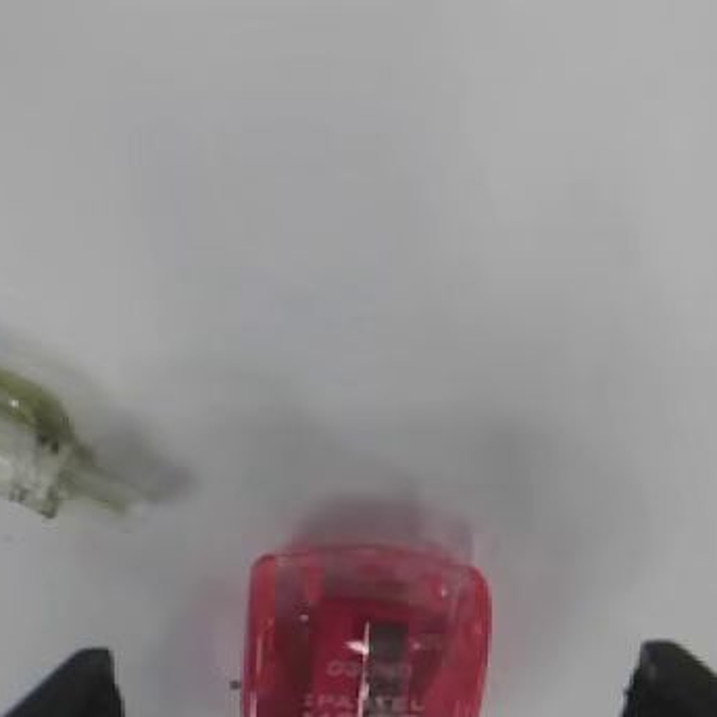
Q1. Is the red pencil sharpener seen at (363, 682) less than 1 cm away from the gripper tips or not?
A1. No

